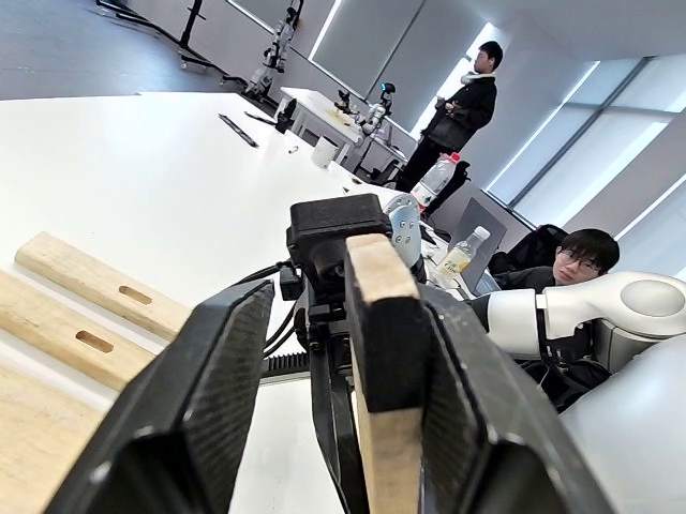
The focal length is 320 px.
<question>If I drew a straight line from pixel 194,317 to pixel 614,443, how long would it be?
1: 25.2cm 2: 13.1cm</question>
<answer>1</answer>
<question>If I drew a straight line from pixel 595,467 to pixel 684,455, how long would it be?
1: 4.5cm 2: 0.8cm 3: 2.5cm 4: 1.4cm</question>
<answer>1</answer>
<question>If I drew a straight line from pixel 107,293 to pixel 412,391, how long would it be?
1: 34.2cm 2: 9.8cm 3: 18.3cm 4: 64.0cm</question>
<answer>1</answer>
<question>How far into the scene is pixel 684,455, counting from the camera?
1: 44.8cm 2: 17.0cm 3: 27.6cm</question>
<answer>2</answer>
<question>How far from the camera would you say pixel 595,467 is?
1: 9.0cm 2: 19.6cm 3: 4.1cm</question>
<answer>2</answer>
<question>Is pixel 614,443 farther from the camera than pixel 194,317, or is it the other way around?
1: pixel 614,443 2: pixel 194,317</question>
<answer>1</answer>
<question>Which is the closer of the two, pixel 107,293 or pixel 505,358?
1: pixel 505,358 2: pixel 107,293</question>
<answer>1</answer>
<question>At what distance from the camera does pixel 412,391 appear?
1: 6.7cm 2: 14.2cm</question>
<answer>1</answer>
